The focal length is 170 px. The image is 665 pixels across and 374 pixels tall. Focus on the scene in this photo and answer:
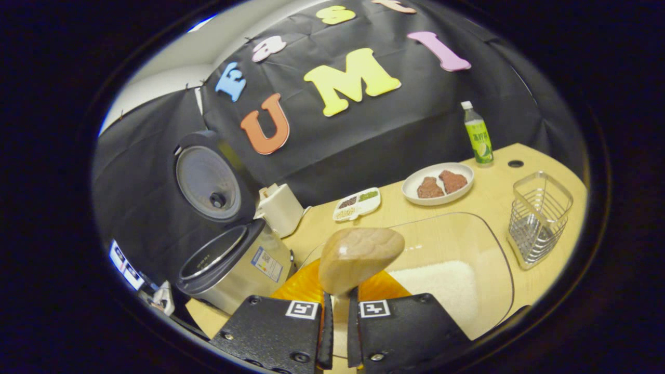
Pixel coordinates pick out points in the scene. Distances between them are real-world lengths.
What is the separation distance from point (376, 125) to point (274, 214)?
53.8 centimetres

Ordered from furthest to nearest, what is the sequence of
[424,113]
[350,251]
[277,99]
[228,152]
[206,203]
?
1. [277,99]
2. [424,113]
3. [206,203]
4. [228,152]
5. [350,251]

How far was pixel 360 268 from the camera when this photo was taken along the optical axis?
0.073m

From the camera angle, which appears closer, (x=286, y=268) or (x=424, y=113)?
(x=286, y=268)

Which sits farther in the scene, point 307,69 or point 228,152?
point 307,69

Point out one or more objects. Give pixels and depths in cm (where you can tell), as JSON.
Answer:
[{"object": "wire chopstick holder", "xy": [537, 218]}, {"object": "wooden spoon", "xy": [360, 258], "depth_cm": 7.1}, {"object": "clear rice tray", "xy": [483, 244]}]

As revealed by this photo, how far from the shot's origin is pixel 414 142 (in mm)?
564

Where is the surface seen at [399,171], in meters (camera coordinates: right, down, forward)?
(0.257, -0.084, 0.628)

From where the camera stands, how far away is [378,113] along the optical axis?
1.869 feet

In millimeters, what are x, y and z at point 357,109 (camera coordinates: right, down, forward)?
(91, -367, 590)

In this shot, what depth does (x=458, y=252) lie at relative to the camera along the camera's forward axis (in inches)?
7.72

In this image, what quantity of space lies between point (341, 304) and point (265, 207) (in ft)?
1.714

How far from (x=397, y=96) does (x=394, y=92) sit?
0.075 feet

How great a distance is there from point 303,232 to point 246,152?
640 mm

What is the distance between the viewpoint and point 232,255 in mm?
201

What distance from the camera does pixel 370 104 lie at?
56.5 centimetres

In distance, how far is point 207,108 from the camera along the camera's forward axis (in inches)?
29.68

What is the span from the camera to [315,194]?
31.49 inches
